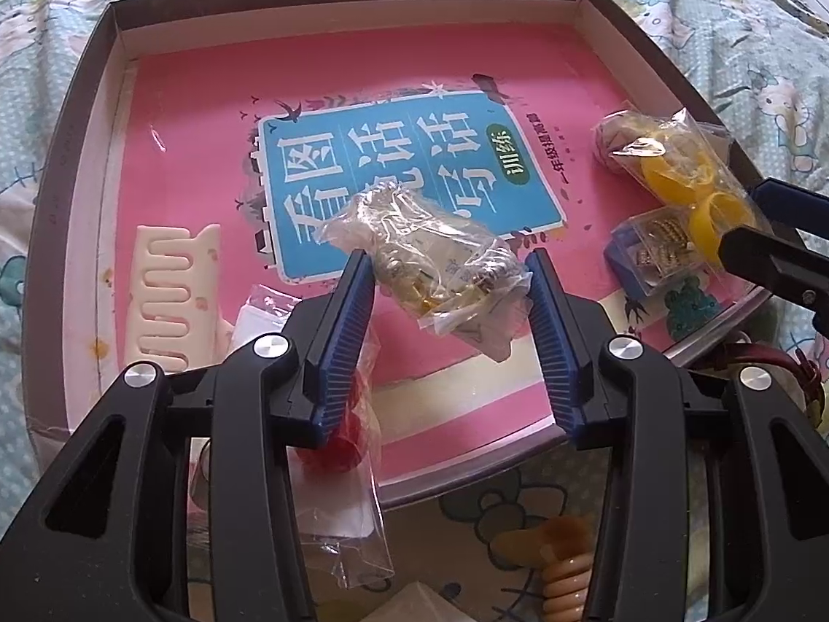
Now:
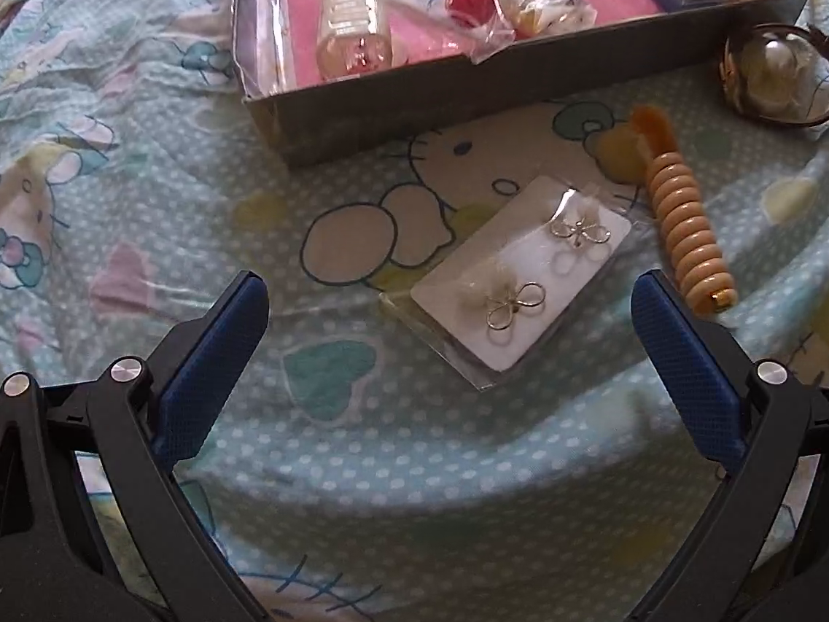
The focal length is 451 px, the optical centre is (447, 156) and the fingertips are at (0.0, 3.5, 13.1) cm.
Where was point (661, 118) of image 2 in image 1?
[579, 528]
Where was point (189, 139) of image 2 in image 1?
[14, 425]
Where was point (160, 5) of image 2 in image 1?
out of view
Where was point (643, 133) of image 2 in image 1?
[551, 542]
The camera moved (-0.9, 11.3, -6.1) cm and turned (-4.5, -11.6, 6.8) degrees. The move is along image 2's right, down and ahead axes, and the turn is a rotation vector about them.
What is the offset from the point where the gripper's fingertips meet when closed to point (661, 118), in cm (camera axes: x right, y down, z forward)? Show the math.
In image 1: (579, 528)
Lens distortion: too large to triangulate
Estimated depth ~ 15.5 cm
Right of the camera ~ 8.0 cm
Down from the camera ~ -1.4 cm
Offset = (right, down, depth) - fingertips = (8.0, -1.4, 15.5) - (0.0, 3.5, 13.1) = (8.0, -4.9, 2.4) cm
Would closing now pinch that exact spot? no
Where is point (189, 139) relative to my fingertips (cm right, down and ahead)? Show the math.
In image 1: (14, 425)
Lens distortion: too large to triangulate
Estimated depth ~ 17.5 cm
Right of the camera ~ -11.4 cm
Down from the camera ~ -0.7 cm
Offset = (right, down, depth) - fingertips = (-11.4, -0.7, 17.5) - (0.0, 3.5, 13.1) = (-11.4, -4.2, 4.4) cm
Would closing now pinch that exact spot? no
